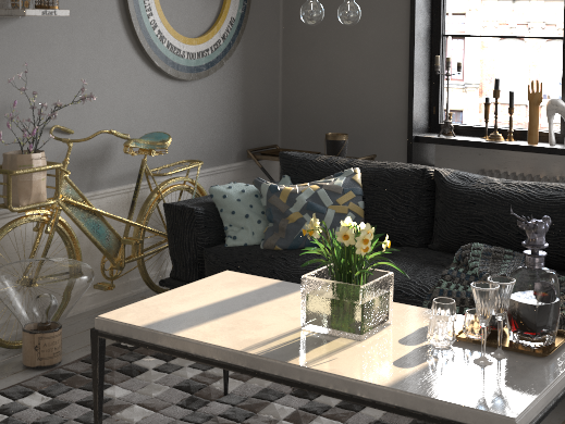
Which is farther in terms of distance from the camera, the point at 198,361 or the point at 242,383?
the point at 242,383

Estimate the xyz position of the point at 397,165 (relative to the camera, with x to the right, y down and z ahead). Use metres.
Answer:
(0.56, -0.23, 4.70)

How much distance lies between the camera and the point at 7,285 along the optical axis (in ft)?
13.1

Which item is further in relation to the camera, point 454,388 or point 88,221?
point 88,221

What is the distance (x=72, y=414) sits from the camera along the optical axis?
3706 mm

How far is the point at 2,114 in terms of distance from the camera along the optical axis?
4.40 m

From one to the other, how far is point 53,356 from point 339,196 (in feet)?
4.79

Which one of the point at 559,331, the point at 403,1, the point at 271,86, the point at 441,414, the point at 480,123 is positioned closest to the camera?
the point at 441,414

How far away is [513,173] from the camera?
5.66 metres

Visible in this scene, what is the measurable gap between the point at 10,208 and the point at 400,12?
8.69 ft

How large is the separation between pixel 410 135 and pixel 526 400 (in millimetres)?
3284

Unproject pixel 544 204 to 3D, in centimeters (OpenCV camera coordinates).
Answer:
(115, -3, 422)

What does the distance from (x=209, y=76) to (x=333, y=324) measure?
2864 mm

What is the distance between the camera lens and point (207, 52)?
550 centimetres

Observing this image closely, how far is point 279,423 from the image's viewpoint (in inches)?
143

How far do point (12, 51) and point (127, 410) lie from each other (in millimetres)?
1732

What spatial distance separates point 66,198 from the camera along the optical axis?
452cm

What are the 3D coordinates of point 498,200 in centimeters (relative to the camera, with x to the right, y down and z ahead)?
(97, -5, 433)

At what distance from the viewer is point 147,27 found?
5.05 m

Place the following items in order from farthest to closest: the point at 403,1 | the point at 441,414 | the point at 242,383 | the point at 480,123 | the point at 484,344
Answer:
the point at 480,123 > the point at 403,1 > the point at 242,383 > the point at 484,344 > the point at 441,414

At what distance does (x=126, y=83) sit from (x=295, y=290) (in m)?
1.97

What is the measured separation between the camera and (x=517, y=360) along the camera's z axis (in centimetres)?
286

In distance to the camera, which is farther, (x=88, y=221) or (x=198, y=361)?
(x=88, y=221)
